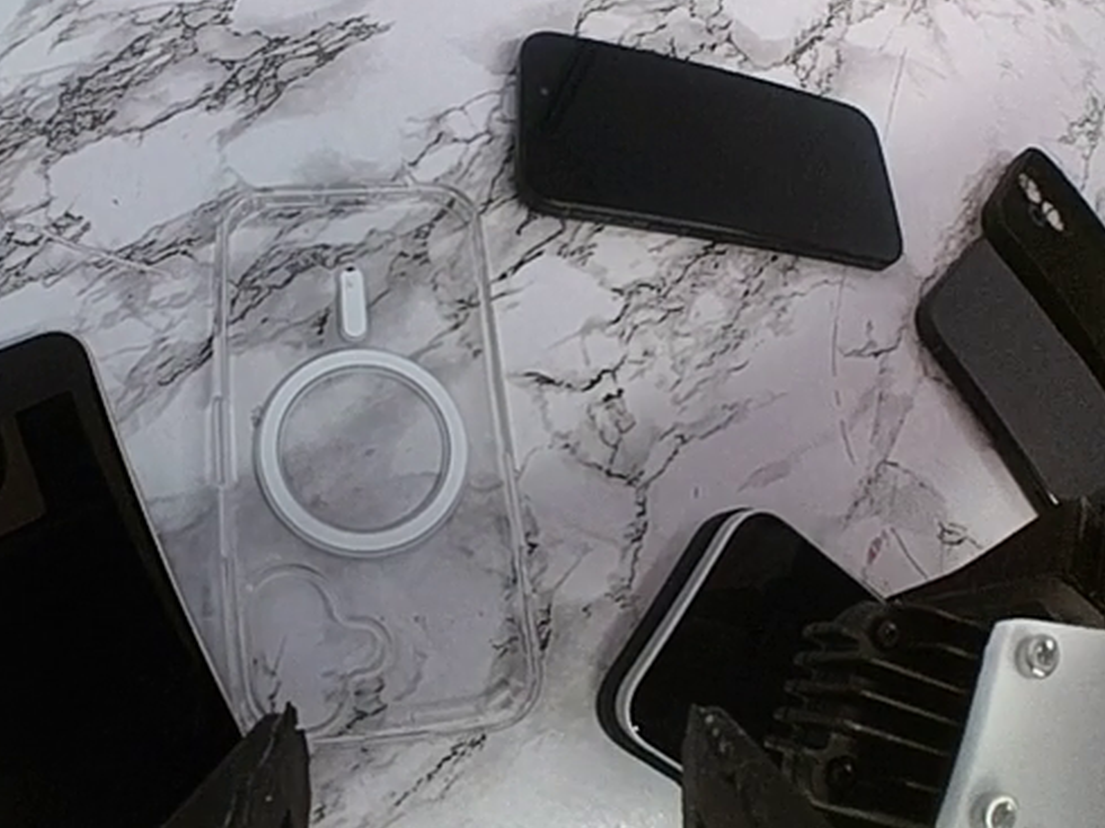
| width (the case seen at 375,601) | 77 millimeters |
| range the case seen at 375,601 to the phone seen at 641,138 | 164 millimeters |
